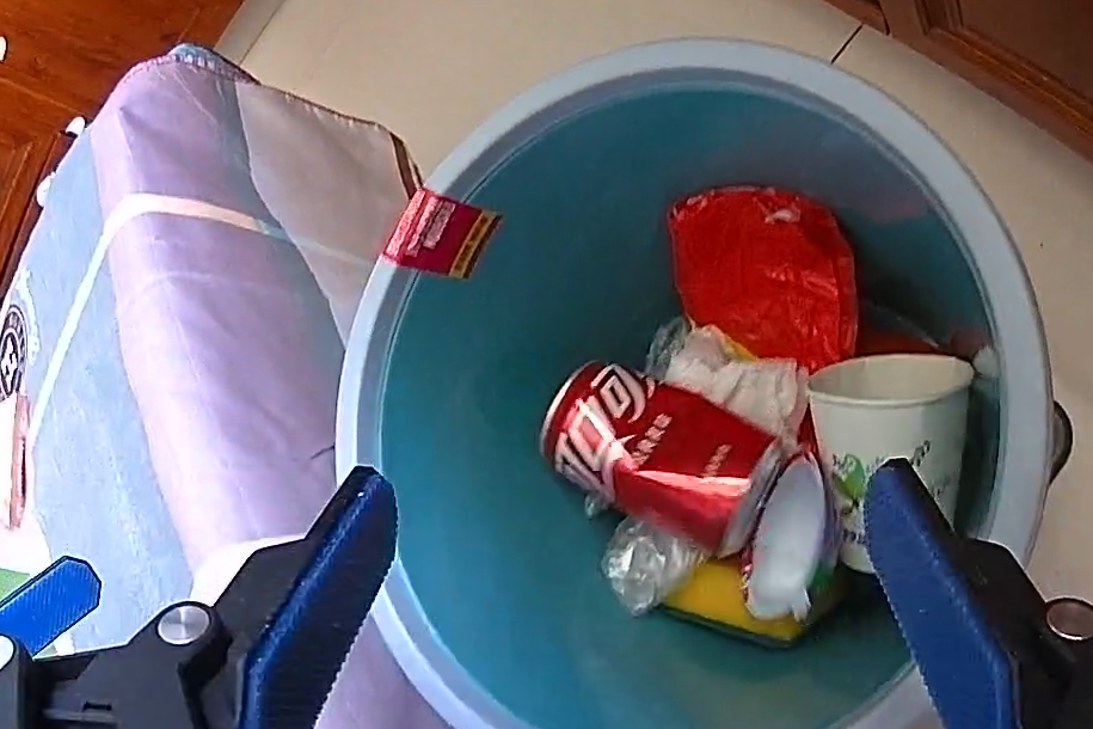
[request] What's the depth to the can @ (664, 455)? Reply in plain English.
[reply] Looking through the camera, the can @ (664, 455) is about 28.8 centimeters away.
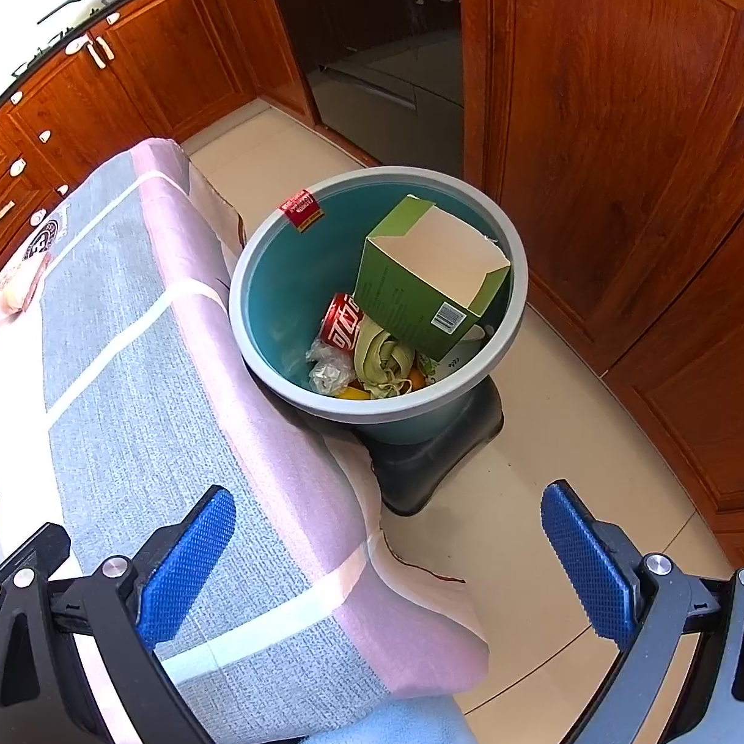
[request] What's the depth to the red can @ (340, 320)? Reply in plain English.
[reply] Looking through the camera, the red can @ (340, 320) is about 36.0 centimeters away.
